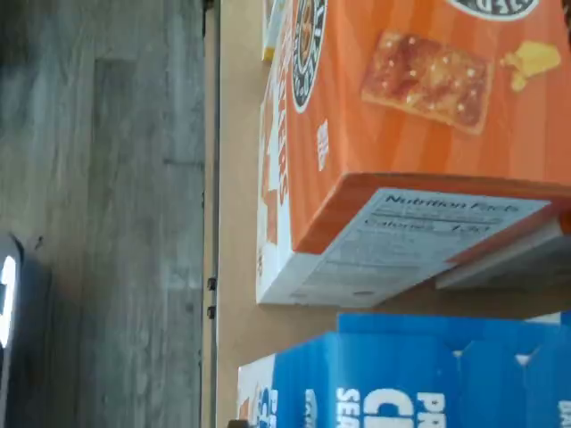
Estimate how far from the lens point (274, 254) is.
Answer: 258 mm
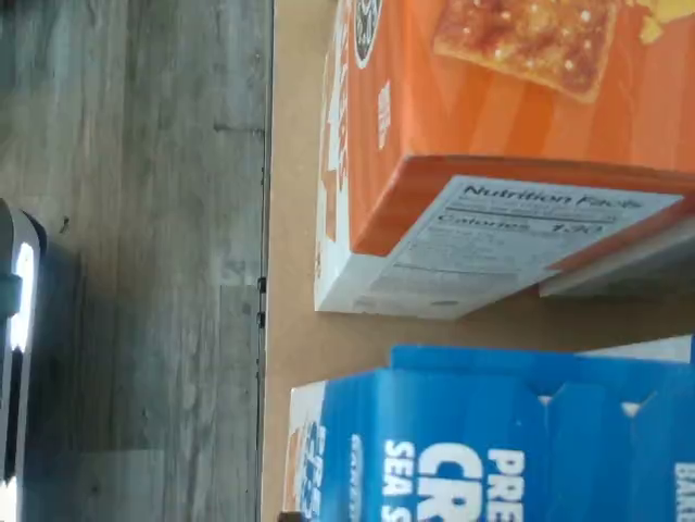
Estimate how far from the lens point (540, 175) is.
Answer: 129 mm
